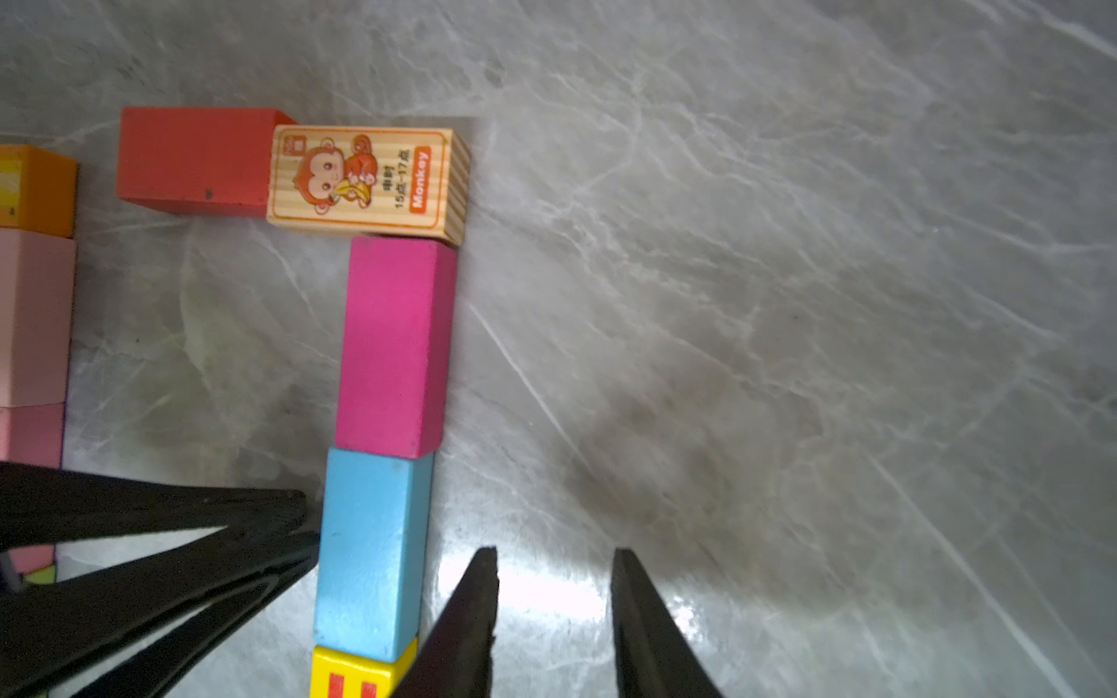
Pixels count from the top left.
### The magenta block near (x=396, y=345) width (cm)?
approximately 3.2 centimeters

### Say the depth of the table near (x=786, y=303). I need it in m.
approximately 0.113 meters

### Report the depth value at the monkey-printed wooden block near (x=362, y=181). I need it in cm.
approximately 11.9 centimeters

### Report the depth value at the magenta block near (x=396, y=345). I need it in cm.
approximately 11.7 centimeters

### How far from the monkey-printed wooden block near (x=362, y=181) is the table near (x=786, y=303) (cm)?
approximately 13.0 centimeters

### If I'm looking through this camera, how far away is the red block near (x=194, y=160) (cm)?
approximately 12.9 centimeters

